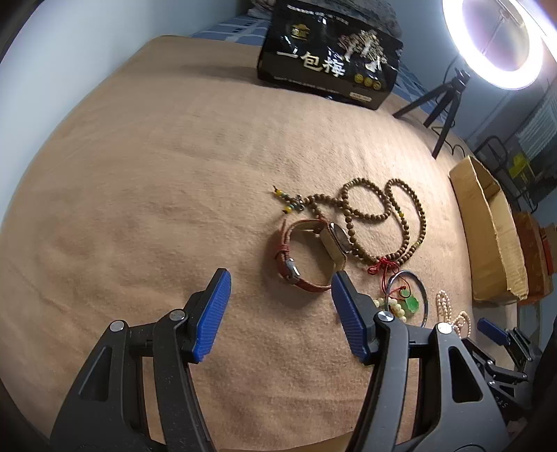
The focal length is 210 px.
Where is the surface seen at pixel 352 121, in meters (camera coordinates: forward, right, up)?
(0.299, 0.115, 0.154)

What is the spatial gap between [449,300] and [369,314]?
0.718 feet

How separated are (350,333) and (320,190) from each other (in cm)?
15.8

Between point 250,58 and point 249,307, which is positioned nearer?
point 249,307

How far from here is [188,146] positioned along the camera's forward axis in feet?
0.654

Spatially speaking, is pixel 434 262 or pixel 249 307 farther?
pixel 434 262

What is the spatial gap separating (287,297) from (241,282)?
3.7 centimetres

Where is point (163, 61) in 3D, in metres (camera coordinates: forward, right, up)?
(0.277, -0.218, 0.298)

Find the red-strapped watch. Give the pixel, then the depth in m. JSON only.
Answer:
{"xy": [312, 256], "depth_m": 0.178}

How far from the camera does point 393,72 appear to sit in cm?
28.0

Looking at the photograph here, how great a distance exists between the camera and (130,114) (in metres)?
0.202

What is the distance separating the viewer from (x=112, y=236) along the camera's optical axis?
14.0cm

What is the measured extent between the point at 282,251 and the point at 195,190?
0.094 metres

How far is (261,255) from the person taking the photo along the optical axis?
0.550ft

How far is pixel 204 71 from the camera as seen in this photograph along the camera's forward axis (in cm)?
27.8

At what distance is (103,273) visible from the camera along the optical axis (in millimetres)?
126

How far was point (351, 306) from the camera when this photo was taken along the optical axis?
0.263ft

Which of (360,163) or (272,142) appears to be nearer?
(272,142)
